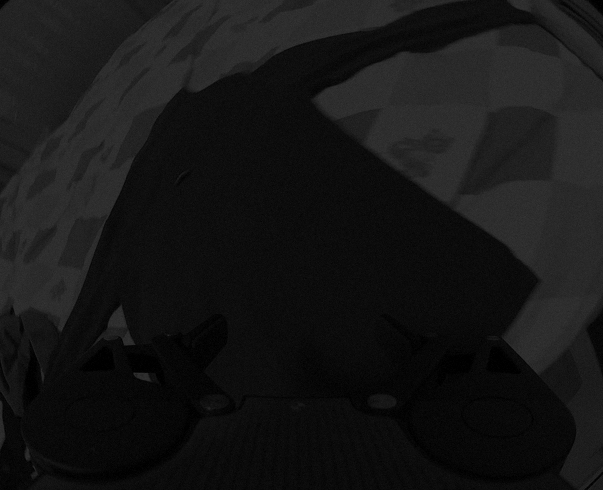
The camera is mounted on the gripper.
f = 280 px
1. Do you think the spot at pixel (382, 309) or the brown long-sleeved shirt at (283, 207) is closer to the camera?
spot at pixel (382, 309)
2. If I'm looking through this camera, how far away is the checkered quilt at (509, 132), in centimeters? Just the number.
23.2
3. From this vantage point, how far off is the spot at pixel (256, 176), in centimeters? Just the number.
31.4
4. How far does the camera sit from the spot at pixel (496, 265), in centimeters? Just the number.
19.1
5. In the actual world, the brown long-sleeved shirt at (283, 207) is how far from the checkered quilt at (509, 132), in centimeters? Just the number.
27.9
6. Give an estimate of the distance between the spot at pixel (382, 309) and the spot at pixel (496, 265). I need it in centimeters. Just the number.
10.7
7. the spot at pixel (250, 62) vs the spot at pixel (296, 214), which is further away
spot at pixel (250, 62)
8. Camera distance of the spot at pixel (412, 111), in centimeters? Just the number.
26.4
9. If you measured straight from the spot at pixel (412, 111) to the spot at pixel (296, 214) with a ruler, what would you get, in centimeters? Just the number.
17.6
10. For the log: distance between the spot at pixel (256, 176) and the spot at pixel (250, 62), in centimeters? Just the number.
26.1
